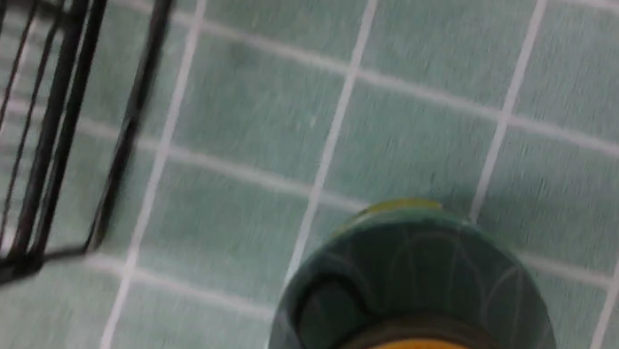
(1) Is the camera more than 10 cm away from the spot at 305,215? Return a boolean.
Solution: True
(2) how far away is the spot at 251,327 from the camera in this shot
Solution: About 25.4 cm.
(3) The spot at 40,206 vs the spot at 199,15: is the first one farther from the camera? Return a boolean.
Solution: False
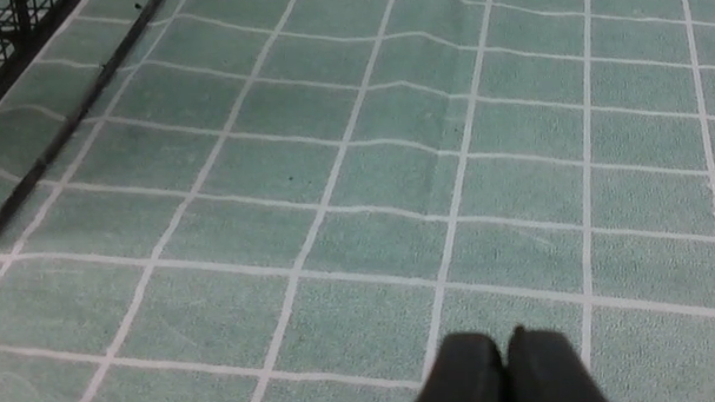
(4) Is the camera more than 30 cm away from the spot at 601,53? Return a boolean.
Solution: True
(5) how far away is the spot at 94,80 from the camera in this shot
Solution: About 46.9 cm.
(6) The spot at 332,362 vs the spot at 626,7: is the first one farther from the camera? Return a boolean.
Solution: False
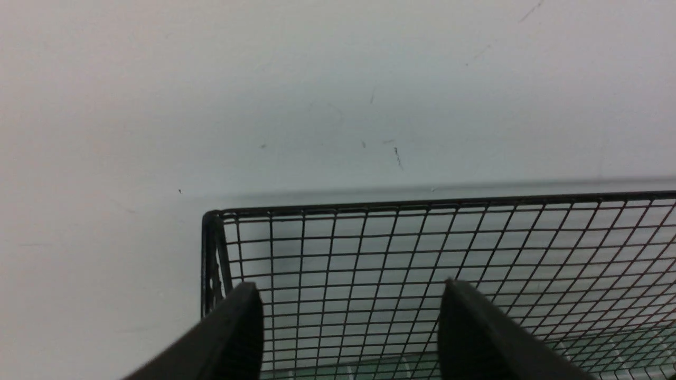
(7) Is the camera more than 10 cm away from the spot at 76,87? Return a boolean.
Solution: True
(8) how far away is the spot at 300,54 from the camera in this shot
Solution: About 24.5 cm.
